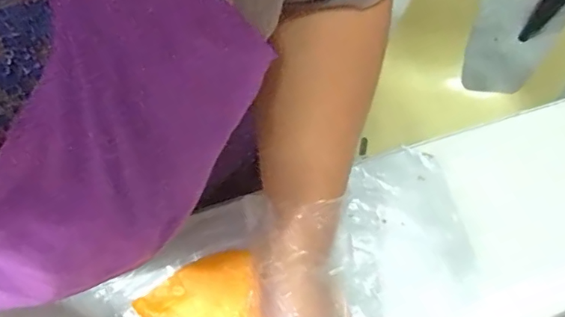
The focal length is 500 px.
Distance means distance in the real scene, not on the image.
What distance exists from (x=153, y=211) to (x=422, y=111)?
717 mm

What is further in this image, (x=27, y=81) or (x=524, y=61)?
(x=524, y=61)

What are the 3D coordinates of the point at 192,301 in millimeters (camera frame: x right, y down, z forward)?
(-83, 133, 444)

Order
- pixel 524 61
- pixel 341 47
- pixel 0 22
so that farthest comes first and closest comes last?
pixel 524 61 → pixel 341 47 → pixel 0 22

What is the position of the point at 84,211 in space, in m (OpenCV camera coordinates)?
(-0.068, 0.019, 0.167)

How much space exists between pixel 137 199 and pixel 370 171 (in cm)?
31.5

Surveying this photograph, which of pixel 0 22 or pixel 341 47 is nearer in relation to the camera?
pixel 0 22

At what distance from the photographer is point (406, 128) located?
2.831 ft

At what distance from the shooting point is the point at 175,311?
441 mm

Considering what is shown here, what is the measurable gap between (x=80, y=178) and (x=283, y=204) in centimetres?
19.9

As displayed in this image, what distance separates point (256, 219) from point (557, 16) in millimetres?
1258

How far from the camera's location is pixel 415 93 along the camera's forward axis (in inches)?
34.43

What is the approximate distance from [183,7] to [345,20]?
0.518ft

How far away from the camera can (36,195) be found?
145 millimetres

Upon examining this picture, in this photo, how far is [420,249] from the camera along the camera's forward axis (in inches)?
17.88

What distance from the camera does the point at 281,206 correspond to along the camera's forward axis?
346mm

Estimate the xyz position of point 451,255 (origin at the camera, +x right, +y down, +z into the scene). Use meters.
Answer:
(0.155, 0.090, 0.451)

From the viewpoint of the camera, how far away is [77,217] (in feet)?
0.541

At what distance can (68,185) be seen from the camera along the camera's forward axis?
156mm

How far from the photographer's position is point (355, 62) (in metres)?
0.333

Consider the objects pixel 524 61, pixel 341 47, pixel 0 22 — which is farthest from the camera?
pixel 524 61
